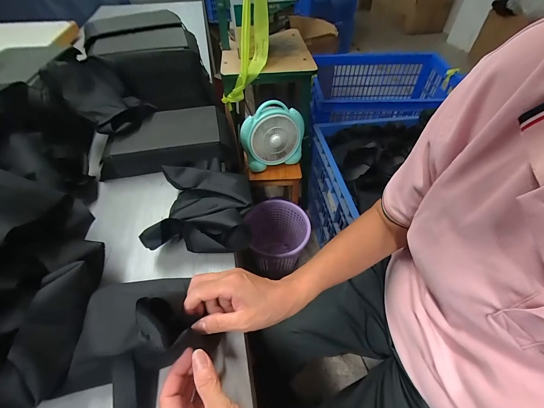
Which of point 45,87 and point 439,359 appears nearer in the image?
point 439,359

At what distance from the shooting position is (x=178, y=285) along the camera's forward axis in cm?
35.3

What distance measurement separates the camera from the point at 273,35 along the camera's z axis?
1004 millimetres

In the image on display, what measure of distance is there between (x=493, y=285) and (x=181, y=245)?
0.40m

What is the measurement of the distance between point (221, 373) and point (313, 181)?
1036 millimetres

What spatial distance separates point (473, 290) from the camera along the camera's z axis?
0.24m

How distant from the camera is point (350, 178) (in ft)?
3.26

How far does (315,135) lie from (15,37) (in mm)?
1235

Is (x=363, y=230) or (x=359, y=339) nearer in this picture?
(x=363, y=230)

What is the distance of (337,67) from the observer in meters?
1.68

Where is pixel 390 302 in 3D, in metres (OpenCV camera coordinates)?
(0.193, 0.160, 0.426)

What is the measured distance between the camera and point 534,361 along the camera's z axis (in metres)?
0.20

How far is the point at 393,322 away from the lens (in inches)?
16.26

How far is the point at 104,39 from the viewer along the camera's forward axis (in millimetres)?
649

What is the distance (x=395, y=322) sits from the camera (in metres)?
0.41

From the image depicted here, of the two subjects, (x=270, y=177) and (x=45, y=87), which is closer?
(x=45, y=87)

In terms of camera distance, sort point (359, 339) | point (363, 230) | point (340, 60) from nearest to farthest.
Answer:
point (363, 230) < point (359, 339) < point (340, 60)

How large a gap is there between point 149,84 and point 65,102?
0.19 meters

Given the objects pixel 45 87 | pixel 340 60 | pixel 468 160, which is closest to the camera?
pixel 468 160

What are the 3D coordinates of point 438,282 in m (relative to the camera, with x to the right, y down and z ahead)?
(0.177, 0.083, 0.278)

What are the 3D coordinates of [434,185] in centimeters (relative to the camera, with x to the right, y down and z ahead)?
(16.2, -1.8, 26.1)

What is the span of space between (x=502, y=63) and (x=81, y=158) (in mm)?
636

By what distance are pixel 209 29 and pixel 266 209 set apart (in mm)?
1884
